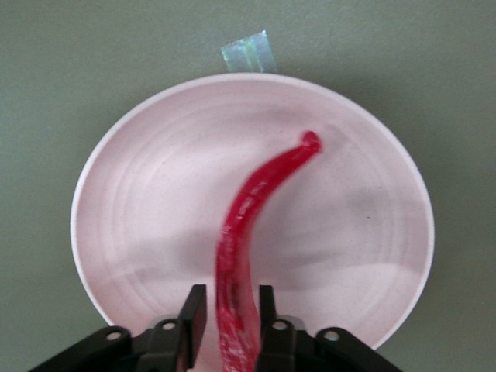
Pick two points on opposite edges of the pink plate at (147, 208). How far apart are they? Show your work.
True size ≈ 18.7 cm
Opposite edges: (71, 244), (427, 193)
Size in the image = √((427 - 71)² + (244 - 193)²) = 360 px
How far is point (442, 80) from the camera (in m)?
0.149
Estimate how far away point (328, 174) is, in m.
0.165
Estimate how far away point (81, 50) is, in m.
0.150
